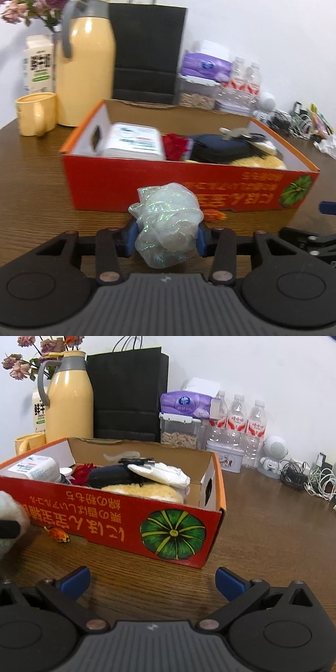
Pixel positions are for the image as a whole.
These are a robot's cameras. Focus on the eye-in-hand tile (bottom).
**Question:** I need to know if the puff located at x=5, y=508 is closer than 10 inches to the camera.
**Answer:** Yep.

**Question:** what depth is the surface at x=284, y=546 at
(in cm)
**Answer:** 23.7 centimetres.

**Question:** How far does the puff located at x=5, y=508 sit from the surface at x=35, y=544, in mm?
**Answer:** 60 millimetres.

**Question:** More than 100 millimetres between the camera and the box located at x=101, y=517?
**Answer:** Yep.

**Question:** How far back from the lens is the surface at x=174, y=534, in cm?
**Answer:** 16.8 centimetres.

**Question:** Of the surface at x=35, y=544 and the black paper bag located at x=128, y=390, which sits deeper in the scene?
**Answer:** The black paper bag located at x=128, y=390.

